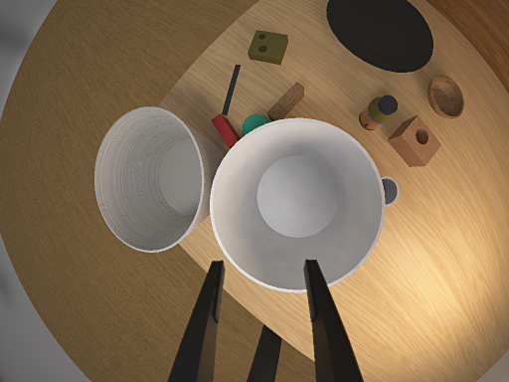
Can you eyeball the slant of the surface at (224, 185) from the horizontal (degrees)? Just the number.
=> 80
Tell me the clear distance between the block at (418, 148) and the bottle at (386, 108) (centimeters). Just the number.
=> 3.2
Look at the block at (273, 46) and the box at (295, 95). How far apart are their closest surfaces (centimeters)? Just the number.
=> 6.9
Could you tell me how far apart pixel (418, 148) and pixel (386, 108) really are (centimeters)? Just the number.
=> 10.3
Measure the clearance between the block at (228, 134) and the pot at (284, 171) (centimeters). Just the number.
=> 5.5
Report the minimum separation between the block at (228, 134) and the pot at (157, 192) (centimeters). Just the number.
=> 2.0
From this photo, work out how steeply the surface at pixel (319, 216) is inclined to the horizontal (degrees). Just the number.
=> 0
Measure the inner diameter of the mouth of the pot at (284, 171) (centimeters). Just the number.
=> 21.7
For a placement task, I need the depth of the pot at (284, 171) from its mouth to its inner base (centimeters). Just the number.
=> 15.4
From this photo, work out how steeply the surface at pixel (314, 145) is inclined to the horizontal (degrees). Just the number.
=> 79
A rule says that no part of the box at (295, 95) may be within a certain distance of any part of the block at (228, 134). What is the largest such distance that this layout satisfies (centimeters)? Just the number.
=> 7.0
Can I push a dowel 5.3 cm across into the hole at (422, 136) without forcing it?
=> no
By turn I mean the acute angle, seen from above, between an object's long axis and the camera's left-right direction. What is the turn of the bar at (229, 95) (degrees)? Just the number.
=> 76
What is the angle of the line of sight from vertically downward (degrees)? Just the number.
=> 12
